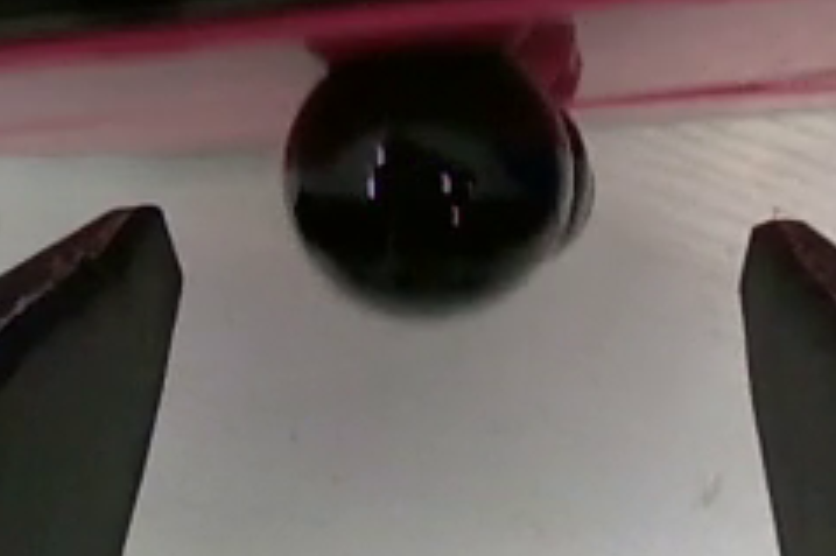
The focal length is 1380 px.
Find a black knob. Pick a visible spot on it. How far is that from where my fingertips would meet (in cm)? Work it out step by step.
Where the fingertips would meet: at (452, 248), depth ≈ 14.9 cm
Black knob: at (438, 176), depth ≈ 13.8 cm
Forward = object depth - fingertip depth = 13.8 - 14.9 = -1.1 cm
Right of the fingertips ≈ -0.1 cm
Down from the fingertips ≈ -0.8 cm
Total distance = sqrt(forward^2 + right^2 + down^2) = sqrt((-1.1)^2 + (-0.1)^2 + (-0.8)^2) = 1.4 cm
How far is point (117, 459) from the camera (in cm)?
13.0
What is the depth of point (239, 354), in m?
0.299
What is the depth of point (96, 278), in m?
0.123
